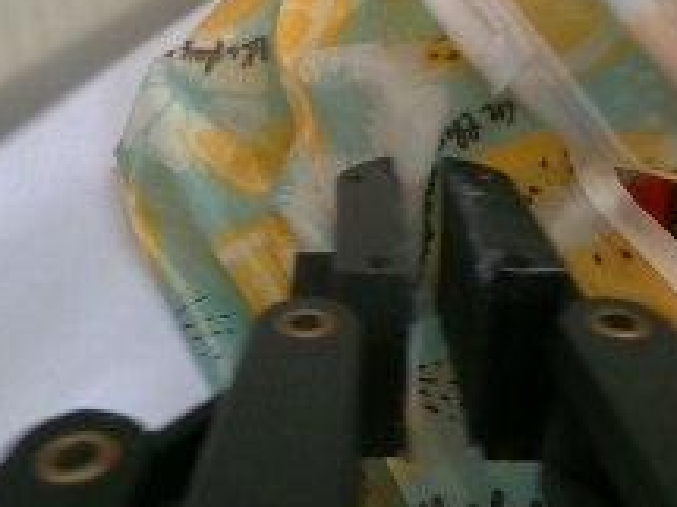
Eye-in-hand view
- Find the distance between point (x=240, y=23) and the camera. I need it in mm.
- Depth: 150 mm.
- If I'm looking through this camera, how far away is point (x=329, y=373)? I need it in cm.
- Depth: 6.5 cm.
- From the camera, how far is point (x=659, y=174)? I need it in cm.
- Around 9.6 cm.
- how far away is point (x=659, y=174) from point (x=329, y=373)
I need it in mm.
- Around 60 mm, point to point.
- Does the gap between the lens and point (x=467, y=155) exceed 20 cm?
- no
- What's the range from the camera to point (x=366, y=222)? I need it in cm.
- It's 9.1 cm away.
